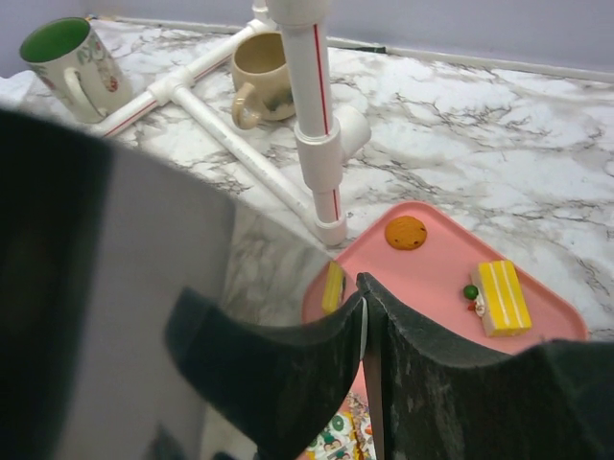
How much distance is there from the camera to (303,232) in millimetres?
431

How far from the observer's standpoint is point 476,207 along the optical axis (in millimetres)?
419

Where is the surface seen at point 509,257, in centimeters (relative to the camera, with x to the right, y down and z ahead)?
(20.6, 2.5, 38.5)

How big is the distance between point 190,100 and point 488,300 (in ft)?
1.53

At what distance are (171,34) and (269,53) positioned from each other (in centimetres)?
29.4

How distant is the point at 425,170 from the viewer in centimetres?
45.4

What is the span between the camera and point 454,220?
399 mm

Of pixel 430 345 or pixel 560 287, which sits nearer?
pixel 430 345

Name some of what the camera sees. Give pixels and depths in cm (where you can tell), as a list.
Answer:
- cookie [405, 233]: 40.7 cm
- green-lined mug [67, 53]
- yellow cake slice [504, 296]: 33.7 cm

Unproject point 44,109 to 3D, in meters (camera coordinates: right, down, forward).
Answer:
(-0.444, -0.206, 0.622)

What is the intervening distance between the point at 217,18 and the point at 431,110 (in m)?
0.43

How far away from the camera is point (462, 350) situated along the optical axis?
0.07m

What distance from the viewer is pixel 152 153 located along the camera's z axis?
21.05 inches

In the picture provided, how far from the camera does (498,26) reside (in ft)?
1.65

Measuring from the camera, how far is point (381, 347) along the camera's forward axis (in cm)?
9.8

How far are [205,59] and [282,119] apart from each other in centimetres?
18.2

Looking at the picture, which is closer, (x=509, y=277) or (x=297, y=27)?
(x=297, y=27)

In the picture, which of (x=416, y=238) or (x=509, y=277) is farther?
(x=416, y=238)
